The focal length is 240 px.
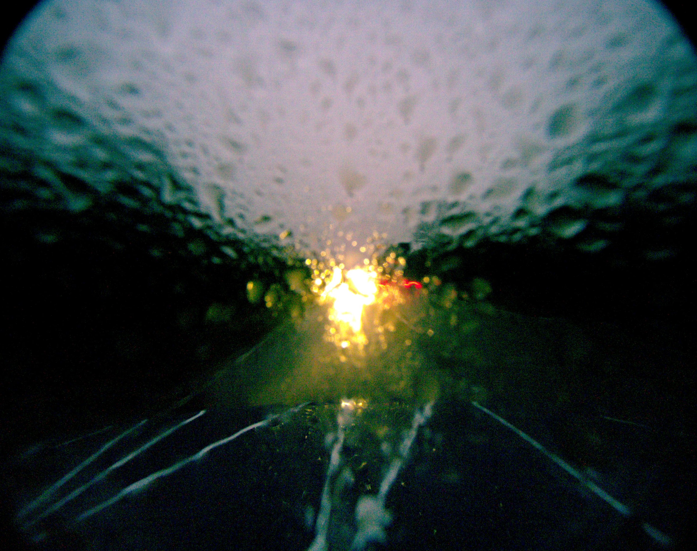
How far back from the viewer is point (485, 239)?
19468 millimetres

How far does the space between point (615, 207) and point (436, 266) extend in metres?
18.2

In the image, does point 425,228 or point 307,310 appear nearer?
point 307,310

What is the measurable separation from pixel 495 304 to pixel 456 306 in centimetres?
295

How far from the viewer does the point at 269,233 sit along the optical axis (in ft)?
120

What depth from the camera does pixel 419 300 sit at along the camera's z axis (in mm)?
15121

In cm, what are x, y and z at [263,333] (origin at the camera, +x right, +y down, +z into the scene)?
(-260, 165, 733)

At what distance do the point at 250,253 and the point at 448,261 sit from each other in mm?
20135

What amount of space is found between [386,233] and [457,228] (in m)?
16.7

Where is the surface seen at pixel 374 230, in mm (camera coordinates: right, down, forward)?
(1803, -3490, 17866)

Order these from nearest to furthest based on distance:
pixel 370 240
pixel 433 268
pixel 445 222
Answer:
pixel 370 240 < pixel 445 222 < pixel 433 268

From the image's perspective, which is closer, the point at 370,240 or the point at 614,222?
the point at 614,222

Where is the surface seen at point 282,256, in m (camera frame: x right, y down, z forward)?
(-7.33, -2.34, 26.64)

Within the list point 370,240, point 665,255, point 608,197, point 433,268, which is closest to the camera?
point 665,255

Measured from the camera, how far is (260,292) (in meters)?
19.7

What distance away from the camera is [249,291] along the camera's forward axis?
652 inches

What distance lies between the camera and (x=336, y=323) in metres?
8.55

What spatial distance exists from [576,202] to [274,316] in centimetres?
1443

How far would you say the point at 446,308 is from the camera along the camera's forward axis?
11.2m

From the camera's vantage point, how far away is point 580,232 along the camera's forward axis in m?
12.1

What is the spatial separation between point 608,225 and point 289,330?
13.3 metres

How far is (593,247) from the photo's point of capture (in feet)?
32.0
